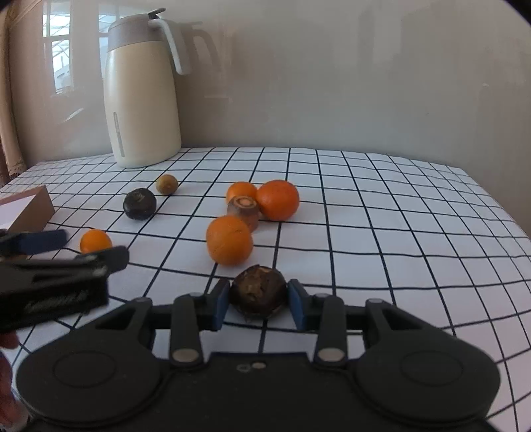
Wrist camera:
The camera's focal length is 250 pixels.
Prompt: Is the rough brown fruit near <258, 292> nearer the camera than the checked bench near <381, 212>, or is it the reverse?
Response: the rough brown fruit

Prompt: Teleop here, how wide is the rough brown fruit near <258, 292> so I can set the jaws?
Response: 0.032 m

